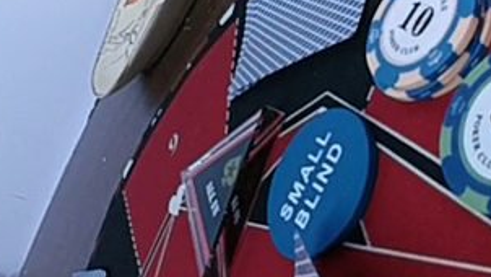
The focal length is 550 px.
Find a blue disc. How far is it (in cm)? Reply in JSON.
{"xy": [322, 183], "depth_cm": 16.4}
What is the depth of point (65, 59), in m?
0.524
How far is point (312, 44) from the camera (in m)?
0.197
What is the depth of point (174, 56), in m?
0.357
